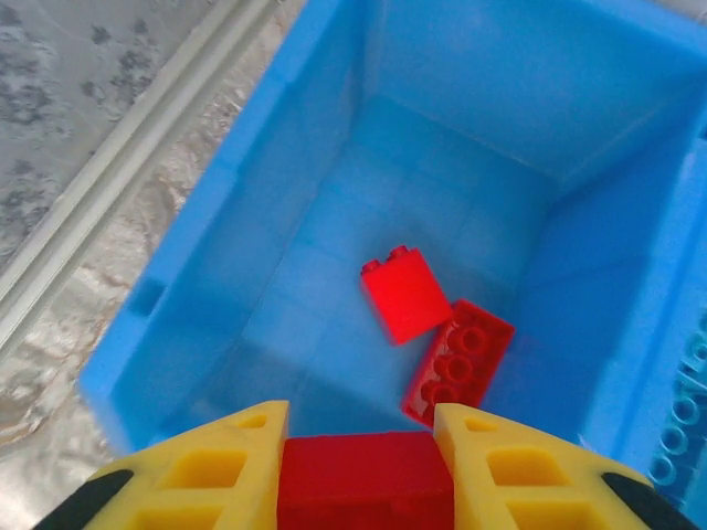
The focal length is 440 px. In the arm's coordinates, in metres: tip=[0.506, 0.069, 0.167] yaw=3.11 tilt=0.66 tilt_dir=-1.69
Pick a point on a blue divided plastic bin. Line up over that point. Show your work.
Blue divided plastic bin: at (514, 138)
Spot straight below the gripper: (365, 428)
Error right in the picture ≈ 0.092 m
Error up in the picture ≈ 0.134 m
Picture right, in the arm's axes = (cos(yaw), sin(yaw)) = (cos(3.11), sin(3.11)) = (-1.000, 0.032)
Picture up, in the arm's axes = (-sin(yaw), cos(yaw)) = (-0.032, -1.000)
Move = error right · picture right + error up · picture up = 0.092 · (-1.000, 0.032) + 0.134 · (-0.032, -1.000) = (-0.096, -0.131) m
Target = tip + move = (0.506, 0.069) + (-0.096, -0.131) = (0.410, -0.062) m
Distance to move = √((-0.096)² + (-0.131)²) = 0.162 m
Lined up before the move (within 0.02 m)? 0.162 ≥ 0.02, so no
